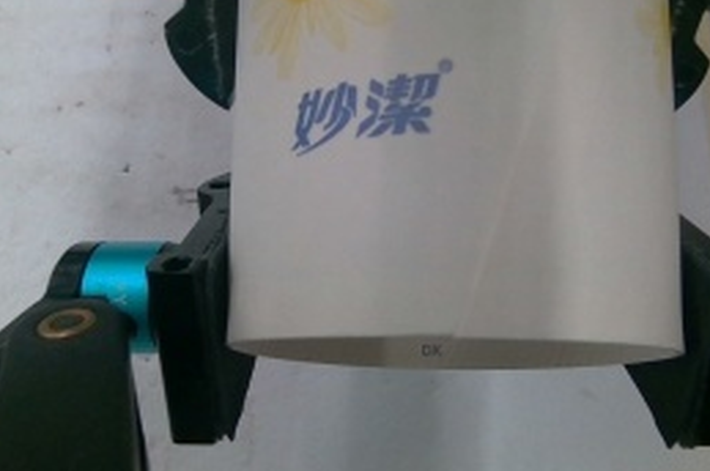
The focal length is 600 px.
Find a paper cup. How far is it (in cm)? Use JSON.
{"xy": [453, 135], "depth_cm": 4.9}
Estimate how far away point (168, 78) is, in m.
0.19
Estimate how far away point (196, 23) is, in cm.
8.6
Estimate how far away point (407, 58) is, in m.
0.05
